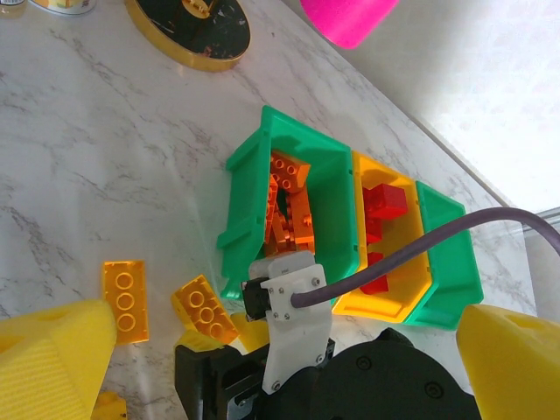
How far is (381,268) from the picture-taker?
168mm

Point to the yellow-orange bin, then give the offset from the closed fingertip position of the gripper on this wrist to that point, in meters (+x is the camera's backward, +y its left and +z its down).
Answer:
[394, 302], offset (-0.305, -0.134, 0.080)

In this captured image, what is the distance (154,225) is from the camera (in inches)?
12.23

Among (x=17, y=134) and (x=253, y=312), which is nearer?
(x=253, y=312)

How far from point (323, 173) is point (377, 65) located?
34.6cm

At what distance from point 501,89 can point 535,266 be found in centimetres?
47.2

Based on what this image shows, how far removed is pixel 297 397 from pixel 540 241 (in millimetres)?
938

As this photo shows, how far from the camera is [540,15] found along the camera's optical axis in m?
0.509

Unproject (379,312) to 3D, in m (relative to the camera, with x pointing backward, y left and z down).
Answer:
(-0.392, -0.115, 0.120)

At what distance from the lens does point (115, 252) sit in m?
0.283

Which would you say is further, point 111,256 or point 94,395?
point 111,256

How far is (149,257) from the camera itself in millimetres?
298

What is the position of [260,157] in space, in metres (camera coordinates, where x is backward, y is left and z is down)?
(-0.310, 0.017, -0.046)

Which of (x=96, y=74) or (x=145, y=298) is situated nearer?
(x=145, y=298)

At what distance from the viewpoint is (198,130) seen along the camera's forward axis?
1.227 feet

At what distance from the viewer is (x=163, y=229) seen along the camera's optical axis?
31.4cm

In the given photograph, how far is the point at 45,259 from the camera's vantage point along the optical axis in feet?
0.830

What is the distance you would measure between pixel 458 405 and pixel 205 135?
0.332 m
